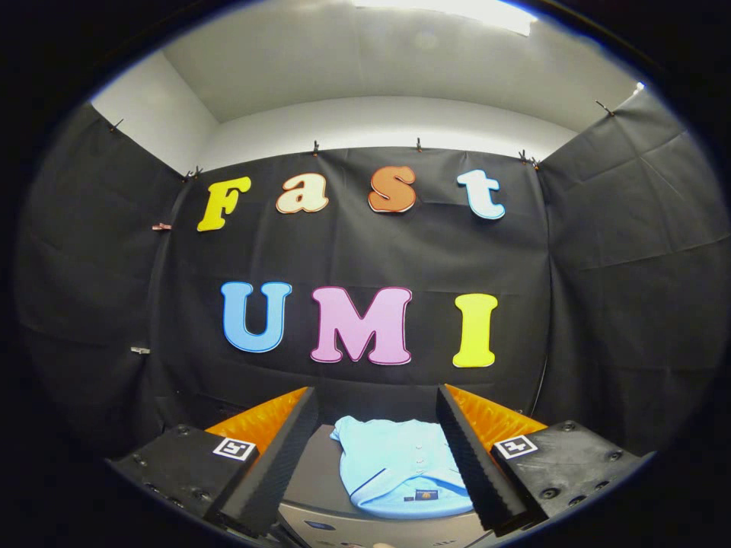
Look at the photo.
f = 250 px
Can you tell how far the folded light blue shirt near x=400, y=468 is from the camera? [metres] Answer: 0.272
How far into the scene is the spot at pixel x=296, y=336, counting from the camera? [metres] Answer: 0.846
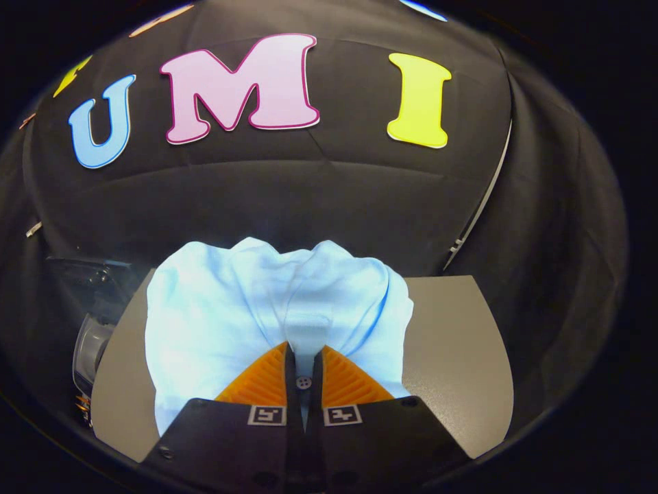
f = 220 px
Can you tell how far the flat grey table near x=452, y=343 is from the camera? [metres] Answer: 0.157
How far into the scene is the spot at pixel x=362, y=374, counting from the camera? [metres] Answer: 0.098
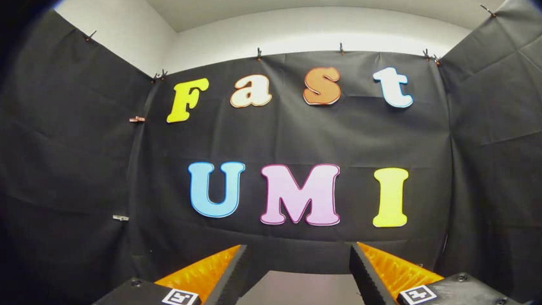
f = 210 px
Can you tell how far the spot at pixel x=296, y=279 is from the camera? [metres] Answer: 0.437
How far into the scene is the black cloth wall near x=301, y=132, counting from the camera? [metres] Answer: 0.968
